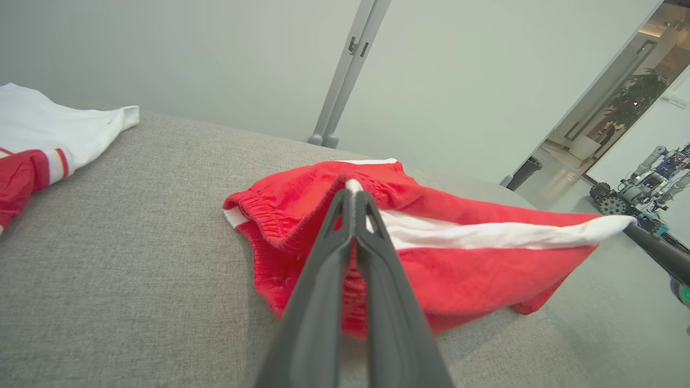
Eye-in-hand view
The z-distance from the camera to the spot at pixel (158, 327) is 14 centimetres.
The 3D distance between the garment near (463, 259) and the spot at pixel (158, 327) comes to 17 centimetres.
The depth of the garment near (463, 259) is 13 centimetres.
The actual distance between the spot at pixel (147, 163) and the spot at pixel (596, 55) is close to 129 centimetres.
